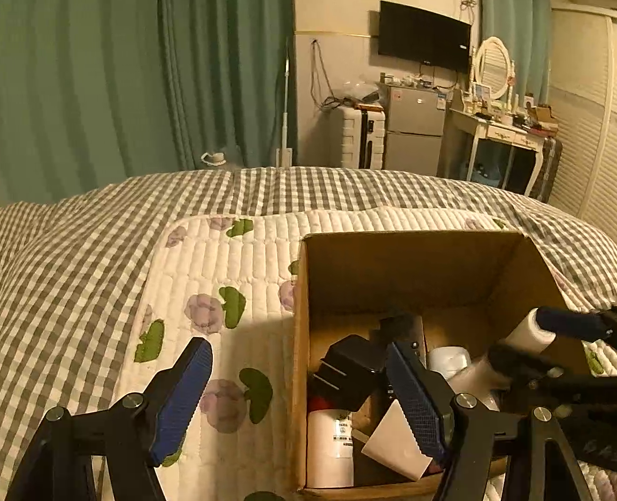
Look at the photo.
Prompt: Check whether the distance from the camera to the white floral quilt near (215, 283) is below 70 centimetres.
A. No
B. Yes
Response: B

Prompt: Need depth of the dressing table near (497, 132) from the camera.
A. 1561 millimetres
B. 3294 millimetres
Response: A

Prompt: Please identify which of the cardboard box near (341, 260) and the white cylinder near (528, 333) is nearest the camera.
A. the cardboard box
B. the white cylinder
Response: B

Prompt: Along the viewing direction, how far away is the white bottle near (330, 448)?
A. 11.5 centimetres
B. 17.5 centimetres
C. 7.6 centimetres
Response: B

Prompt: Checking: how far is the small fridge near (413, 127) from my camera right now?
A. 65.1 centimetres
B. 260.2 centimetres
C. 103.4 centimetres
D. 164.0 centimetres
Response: D

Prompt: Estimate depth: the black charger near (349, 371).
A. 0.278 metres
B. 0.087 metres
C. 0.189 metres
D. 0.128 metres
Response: C

